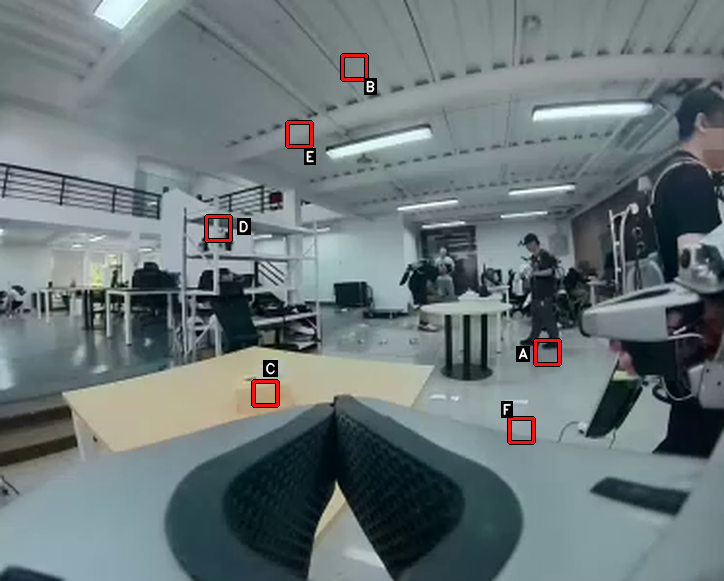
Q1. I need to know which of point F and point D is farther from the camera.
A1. point D

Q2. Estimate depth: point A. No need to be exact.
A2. about 12 feet

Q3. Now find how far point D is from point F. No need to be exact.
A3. about 10 feet

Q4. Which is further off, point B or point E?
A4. point E

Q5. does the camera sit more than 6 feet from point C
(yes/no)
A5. no

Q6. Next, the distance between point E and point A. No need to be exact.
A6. about 13 feet

